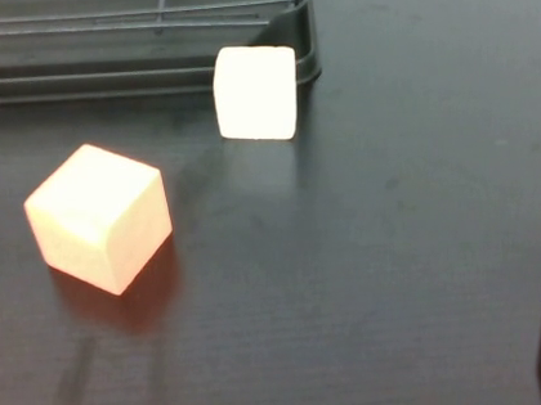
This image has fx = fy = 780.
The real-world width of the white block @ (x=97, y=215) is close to 5.3 cm.
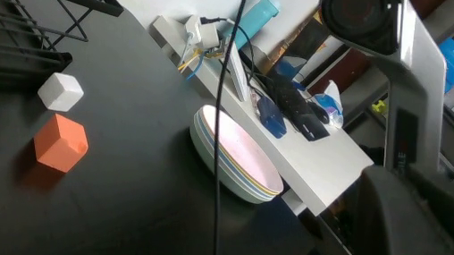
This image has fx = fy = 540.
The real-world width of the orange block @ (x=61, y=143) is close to 5.3 cm.
